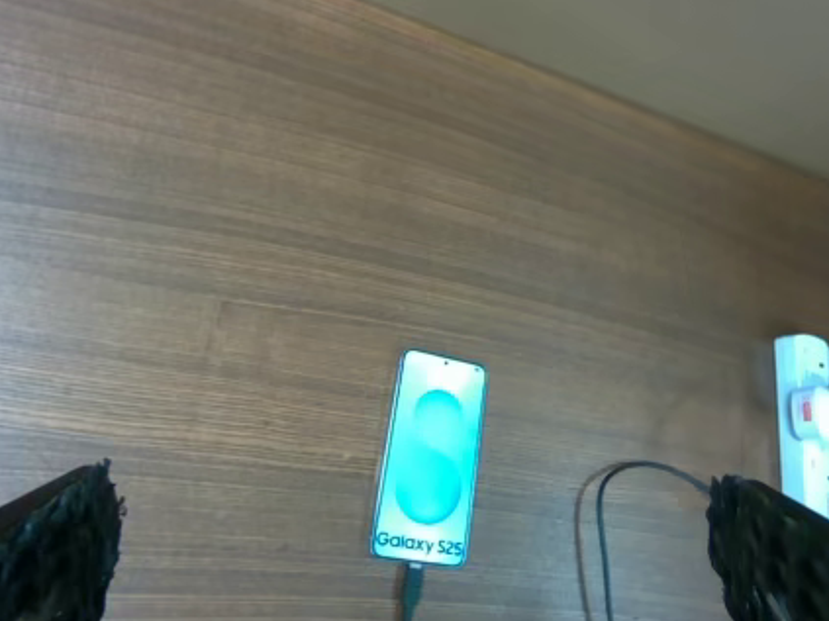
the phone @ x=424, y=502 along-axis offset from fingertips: 26cm.
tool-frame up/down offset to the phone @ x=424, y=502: Down: 27cm.
